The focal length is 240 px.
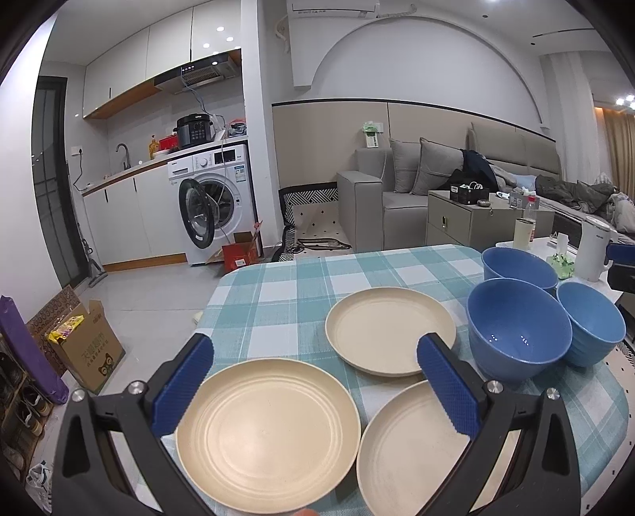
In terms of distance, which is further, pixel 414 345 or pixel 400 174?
pixel 400 174

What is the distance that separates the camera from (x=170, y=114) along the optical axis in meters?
1.720

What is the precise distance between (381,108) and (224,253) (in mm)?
1803

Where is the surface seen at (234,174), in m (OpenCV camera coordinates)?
(-0.545, -0.603, 1.494)

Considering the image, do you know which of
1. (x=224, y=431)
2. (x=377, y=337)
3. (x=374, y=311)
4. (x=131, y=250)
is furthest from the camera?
(x=131, y=250)

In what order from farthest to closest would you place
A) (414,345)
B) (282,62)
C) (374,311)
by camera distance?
(282,62)
(374,311)
(414,345)

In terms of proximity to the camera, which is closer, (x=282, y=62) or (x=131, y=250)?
(x=282, y=62)

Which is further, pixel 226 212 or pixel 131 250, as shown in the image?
pixel 131 250

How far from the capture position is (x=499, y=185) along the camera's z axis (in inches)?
53.02

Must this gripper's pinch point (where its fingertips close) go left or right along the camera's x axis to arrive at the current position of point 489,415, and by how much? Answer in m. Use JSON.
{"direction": "right", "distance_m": 0.052}

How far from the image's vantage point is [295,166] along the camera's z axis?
2036 mm

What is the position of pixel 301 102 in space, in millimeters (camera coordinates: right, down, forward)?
(-127, -1399, 1781)

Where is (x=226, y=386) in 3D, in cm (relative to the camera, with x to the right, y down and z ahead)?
(-11.1, 15.3, 26.4)

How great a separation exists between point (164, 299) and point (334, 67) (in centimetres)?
232.5

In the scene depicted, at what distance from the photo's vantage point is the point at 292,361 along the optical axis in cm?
28.6

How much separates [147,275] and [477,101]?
11.895ft

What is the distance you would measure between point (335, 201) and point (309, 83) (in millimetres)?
1115

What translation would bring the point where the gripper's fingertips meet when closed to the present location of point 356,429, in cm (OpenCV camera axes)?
(4.0, 12.6, 6.5)

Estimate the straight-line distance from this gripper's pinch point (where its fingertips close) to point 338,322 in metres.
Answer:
0.256

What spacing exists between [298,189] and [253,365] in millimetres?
1975

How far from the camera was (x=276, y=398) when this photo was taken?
25.8cm

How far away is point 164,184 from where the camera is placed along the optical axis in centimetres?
153.5

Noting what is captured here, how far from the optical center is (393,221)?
1479mm

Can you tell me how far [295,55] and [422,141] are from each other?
131.8 cm

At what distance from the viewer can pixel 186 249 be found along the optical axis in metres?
1.688

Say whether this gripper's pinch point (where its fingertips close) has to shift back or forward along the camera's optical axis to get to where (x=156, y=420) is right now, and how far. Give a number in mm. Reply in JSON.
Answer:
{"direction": "back", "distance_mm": 77}

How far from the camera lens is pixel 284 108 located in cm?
179.7
